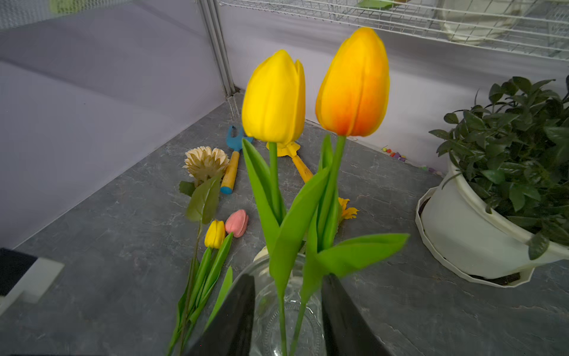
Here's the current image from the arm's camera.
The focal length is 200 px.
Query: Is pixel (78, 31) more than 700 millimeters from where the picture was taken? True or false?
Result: False.
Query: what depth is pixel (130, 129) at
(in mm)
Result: That's 506 millimeters.
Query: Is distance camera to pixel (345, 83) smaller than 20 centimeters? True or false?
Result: True.
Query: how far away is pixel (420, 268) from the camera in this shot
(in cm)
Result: It's roughly 31.8 centimeters from the lens.
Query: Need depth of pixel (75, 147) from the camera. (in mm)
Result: Pixel (75, 147) sits about 434 millimeters away.
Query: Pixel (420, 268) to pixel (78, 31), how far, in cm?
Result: That's roughly 72.6 centimeters.
